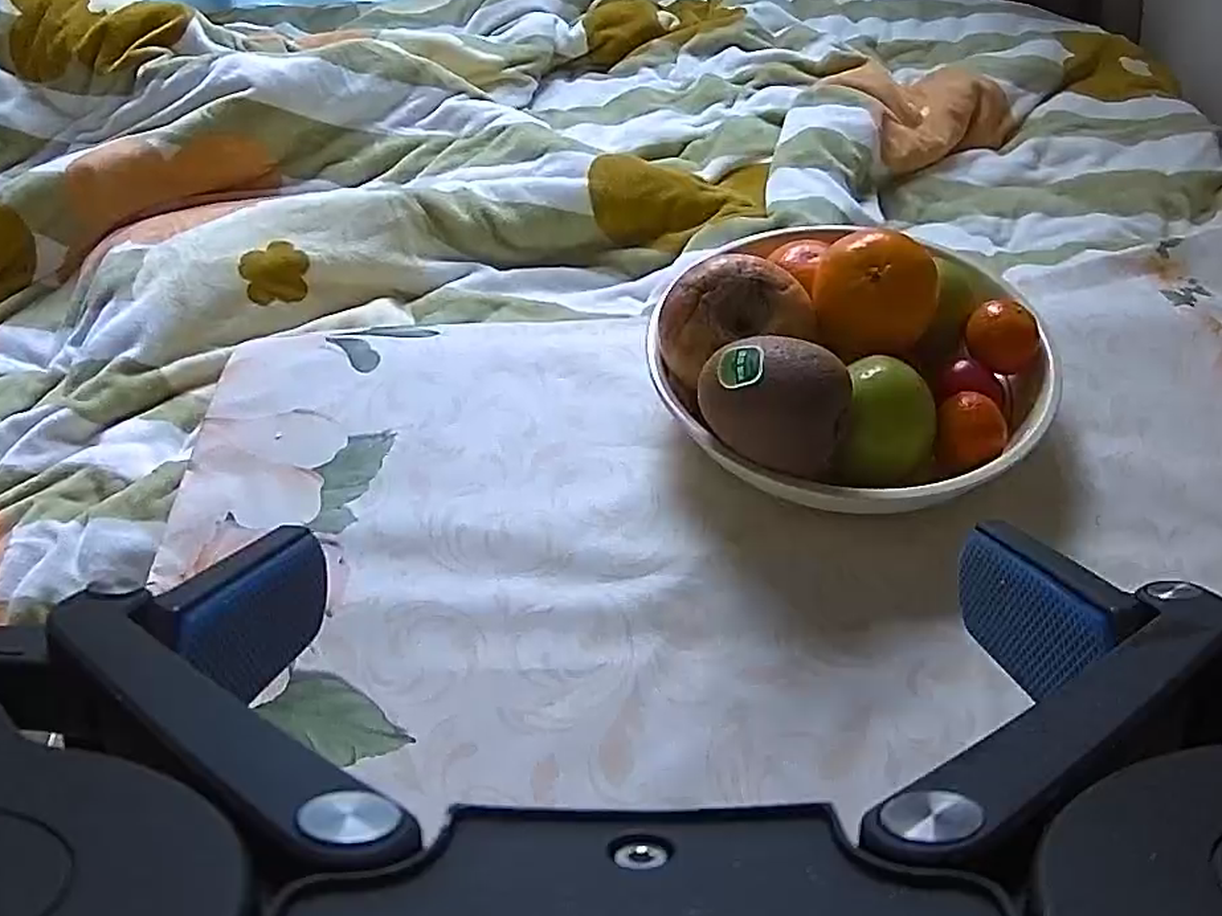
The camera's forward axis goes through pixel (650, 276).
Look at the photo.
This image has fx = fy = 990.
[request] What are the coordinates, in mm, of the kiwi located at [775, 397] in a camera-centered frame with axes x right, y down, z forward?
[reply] 51, 34, 379
